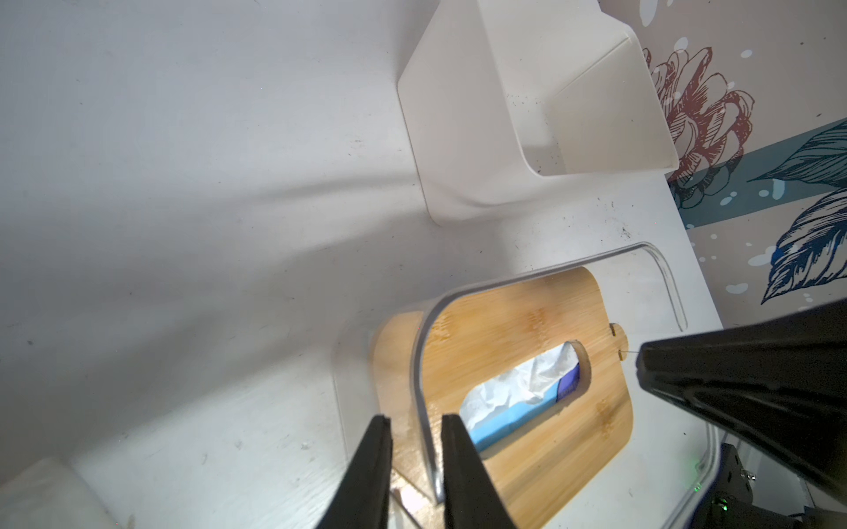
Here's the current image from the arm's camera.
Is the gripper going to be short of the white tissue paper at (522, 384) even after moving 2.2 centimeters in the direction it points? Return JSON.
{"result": true}
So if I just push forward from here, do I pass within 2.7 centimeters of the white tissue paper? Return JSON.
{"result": false}
